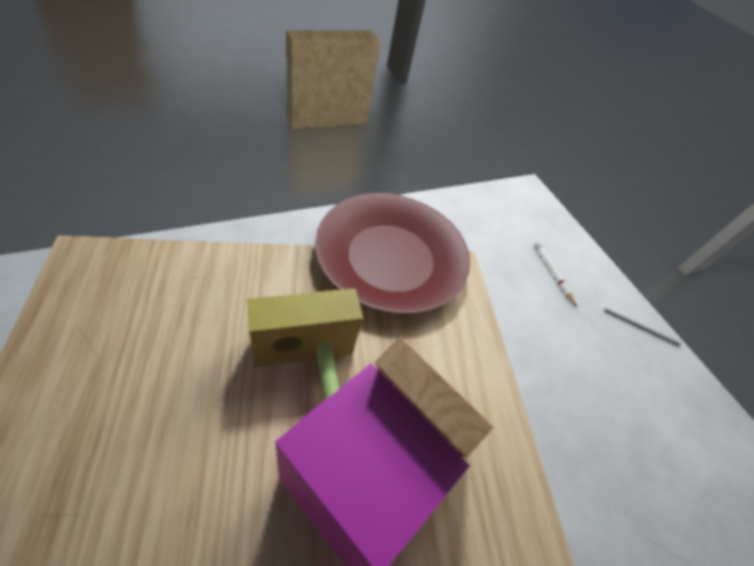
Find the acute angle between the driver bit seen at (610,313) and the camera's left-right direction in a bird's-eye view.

about 27°

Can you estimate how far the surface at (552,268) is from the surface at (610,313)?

about 7.2 cm

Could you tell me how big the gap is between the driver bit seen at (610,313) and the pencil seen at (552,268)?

about 3.1 cm

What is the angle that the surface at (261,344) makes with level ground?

about 90°

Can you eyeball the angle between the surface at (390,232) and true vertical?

about 88°

